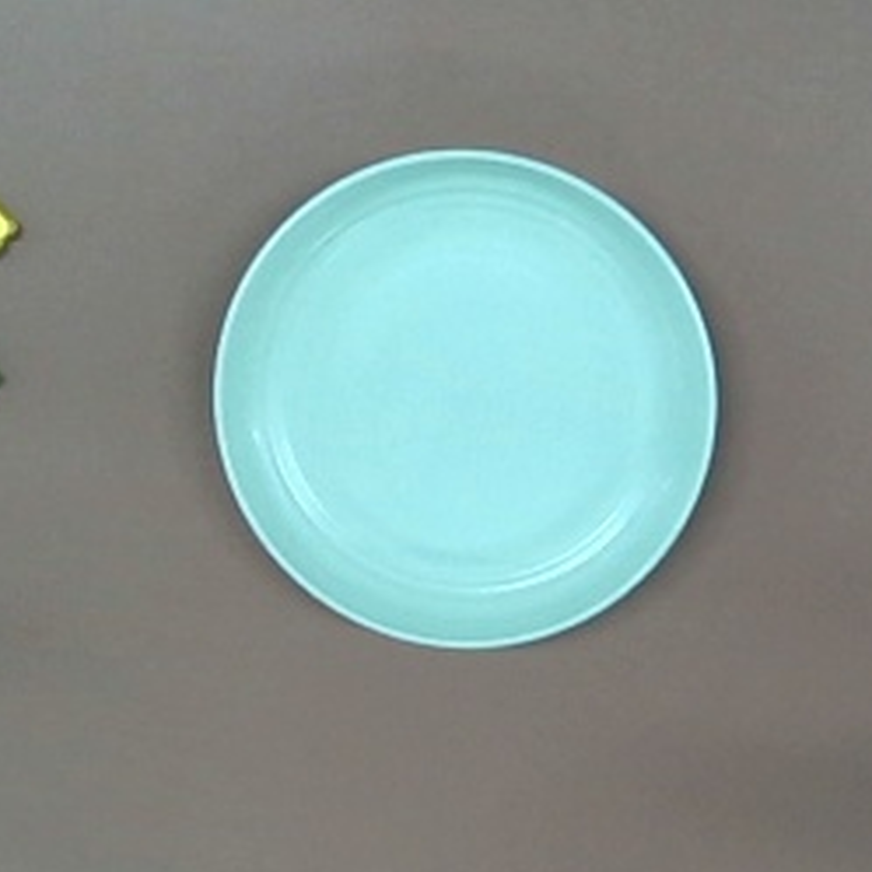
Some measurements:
- please estimate depth for the blue plate
Tell me briefly.
- About 555 millimetres.
- Could you tell me the width of the blue plate? Tell me briefly.
- Looks like 199 millimetres.
